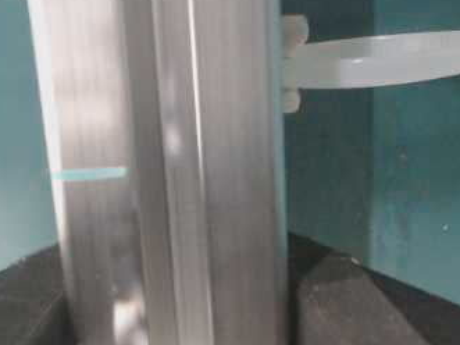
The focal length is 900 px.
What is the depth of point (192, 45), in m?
0.112
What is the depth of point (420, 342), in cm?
9.3
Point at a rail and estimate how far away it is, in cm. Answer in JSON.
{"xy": [159, 66], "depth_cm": 11.3}
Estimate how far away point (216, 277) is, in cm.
12.1
